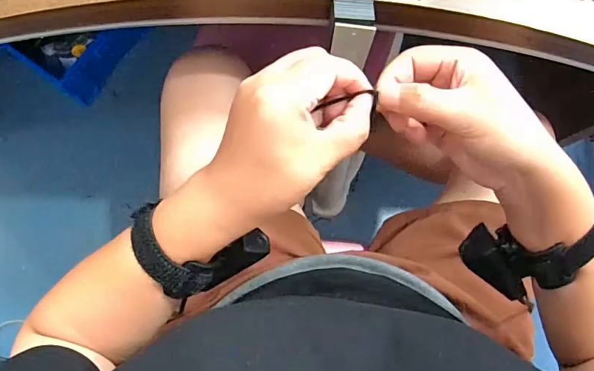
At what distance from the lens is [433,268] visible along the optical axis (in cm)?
48.6

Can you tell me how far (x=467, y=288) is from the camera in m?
0.469

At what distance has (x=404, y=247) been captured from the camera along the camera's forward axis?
539 millimetres

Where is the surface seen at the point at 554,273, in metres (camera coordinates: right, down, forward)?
(0.184, 0.055, 0.281)

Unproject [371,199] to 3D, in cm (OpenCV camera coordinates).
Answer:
(17.6, 3.0, 108.1)

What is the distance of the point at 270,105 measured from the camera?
237 millimetres

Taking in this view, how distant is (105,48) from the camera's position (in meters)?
0.980

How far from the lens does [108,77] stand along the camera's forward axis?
3.275 feet

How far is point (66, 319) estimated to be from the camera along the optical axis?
287mm

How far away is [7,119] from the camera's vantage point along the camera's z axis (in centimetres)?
102.3

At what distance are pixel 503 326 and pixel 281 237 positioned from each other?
27.2cm

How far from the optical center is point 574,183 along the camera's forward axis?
10.37 inches

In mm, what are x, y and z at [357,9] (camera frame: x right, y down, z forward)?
(51, -141, 345)
